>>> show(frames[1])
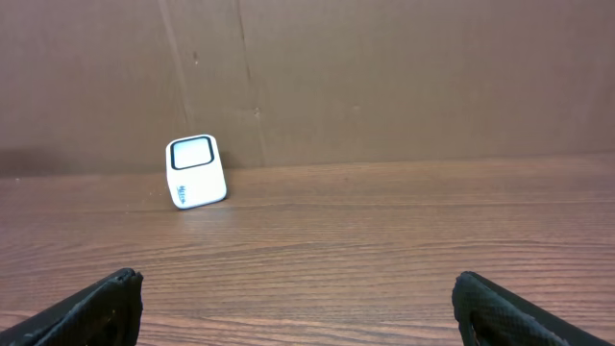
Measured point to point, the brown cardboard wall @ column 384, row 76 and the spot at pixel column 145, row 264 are 478 mm apart.
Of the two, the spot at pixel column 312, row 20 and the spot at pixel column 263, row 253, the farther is the spot at pixel column 312, row 20.
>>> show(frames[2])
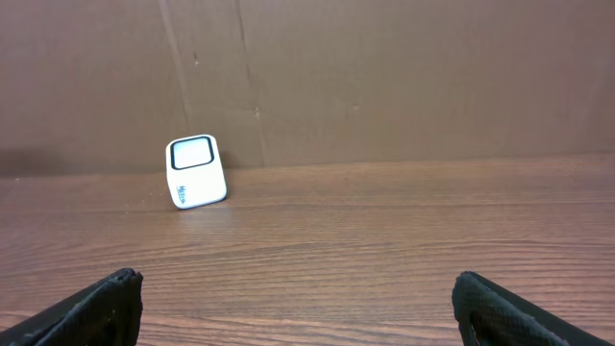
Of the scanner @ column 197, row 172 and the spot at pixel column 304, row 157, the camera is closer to the scanner @ column 197, row 172.
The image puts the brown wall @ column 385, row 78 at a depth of 552 mm.
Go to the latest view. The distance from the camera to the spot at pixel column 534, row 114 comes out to 545 mm.
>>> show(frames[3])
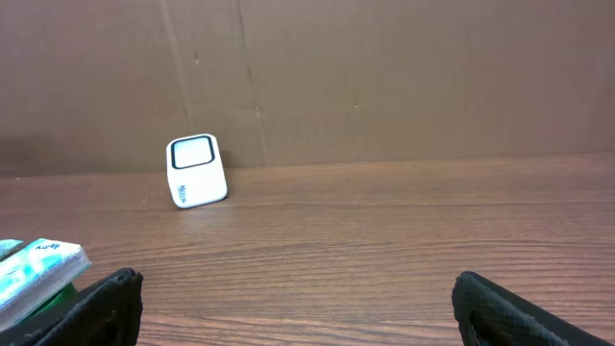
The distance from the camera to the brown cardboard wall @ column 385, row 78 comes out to 552 mm.
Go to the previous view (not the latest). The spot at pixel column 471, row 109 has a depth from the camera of 555 mm.
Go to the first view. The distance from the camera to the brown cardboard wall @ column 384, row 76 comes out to 552 mm.
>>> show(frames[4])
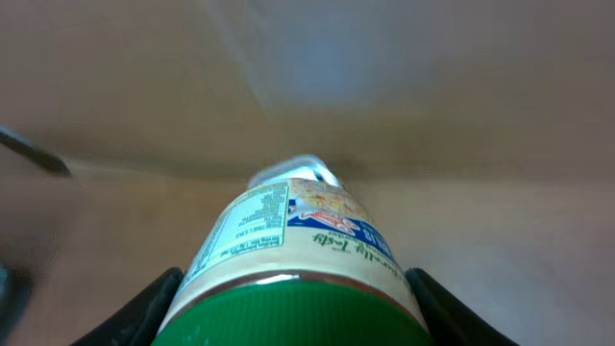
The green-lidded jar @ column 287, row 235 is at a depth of 77 mm.
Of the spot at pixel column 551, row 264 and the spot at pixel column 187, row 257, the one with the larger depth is the spot at pixel column 187, row 257.
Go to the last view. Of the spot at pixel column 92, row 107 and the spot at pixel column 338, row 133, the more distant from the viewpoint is the spot at pixel column 92, row 107.
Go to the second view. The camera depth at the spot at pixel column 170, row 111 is 636 mm.
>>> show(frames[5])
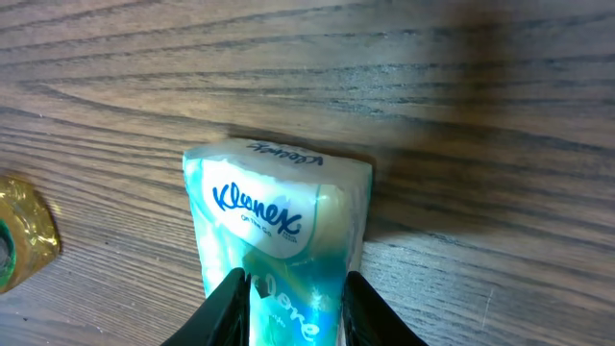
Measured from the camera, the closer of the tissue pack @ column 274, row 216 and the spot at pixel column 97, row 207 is the tissue pack @ column 274, row 216.
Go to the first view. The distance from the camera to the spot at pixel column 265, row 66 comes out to 572 mm.
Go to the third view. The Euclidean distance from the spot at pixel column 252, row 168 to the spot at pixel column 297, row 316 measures 389 mm.
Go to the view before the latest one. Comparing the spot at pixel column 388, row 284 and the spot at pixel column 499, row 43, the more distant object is the spot at pixel column 499, row 43.
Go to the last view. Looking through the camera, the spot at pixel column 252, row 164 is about 88 mm away.
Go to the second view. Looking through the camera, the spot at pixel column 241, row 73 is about 583 mm away.
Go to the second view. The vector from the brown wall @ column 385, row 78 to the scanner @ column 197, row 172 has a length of 364 mm.
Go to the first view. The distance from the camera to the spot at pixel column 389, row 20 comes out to 512 mm.
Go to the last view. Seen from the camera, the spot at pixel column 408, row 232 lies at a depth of 100 mm.
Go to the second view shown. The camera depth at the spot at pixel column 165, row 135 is 662 mm.
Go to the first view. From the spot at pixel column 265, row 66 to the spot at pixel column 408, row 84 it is 260 mm.
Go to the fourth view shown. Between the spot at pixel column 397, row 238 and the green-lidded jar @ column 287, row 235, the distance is 281 mm.
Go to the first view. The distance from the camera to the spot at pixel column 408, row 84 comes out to 552 mm.
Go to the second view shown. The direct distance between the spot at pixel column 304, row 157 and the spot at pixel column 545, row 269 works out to 426 mm.
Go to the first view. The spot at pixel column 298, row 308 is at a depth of 316 mm.
